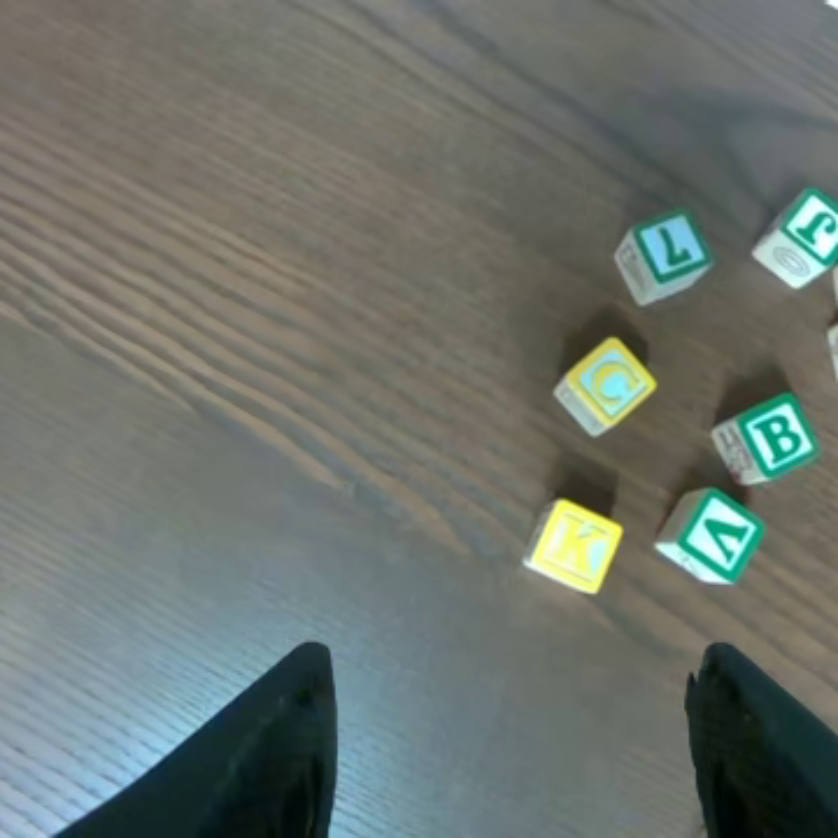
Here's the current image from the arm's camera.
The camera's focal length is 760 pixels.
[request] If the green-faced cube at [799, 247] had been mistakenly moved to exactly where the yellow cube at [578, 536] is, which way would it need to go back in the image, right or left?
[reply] right
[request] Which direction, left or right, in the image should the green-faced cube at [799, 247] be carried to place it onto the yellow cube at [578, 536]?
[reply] left
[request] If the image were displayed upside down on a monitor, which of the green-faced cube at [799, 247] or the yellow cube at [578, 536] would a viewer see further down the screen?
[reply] the green-faced cube
